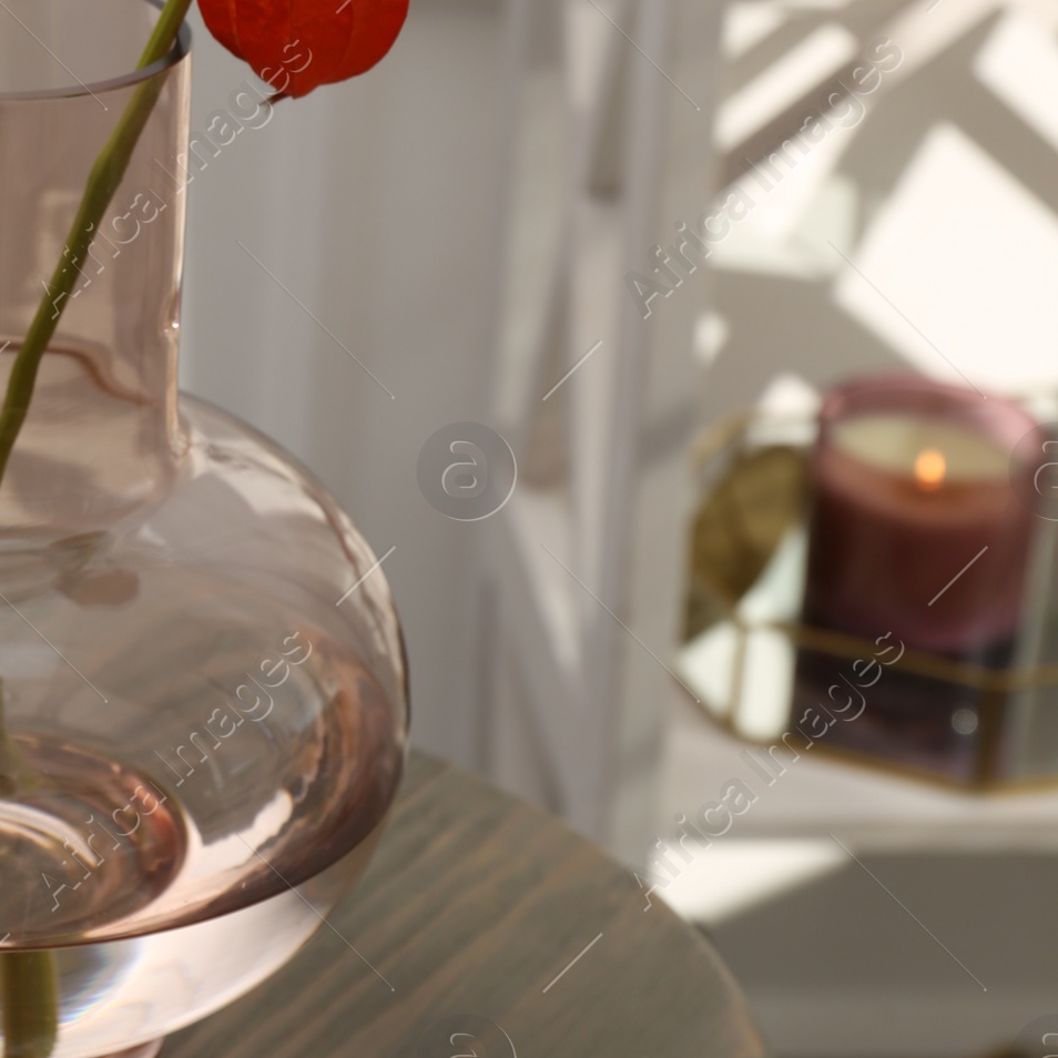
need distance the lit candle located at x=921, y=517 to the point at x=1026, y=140 approx. 0.25 m
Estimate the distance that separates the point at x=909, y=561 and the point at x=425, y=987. approx. 0.41 m
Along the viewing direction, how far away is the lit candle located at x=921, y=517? approx. 1.25 m
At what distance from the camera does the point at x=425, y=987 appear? approx. 0.90 m
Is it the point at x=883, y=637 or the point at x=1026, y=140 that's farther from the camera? the point at x=1026, y=140
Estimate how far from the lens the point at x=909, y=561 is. approx. 1.25 m
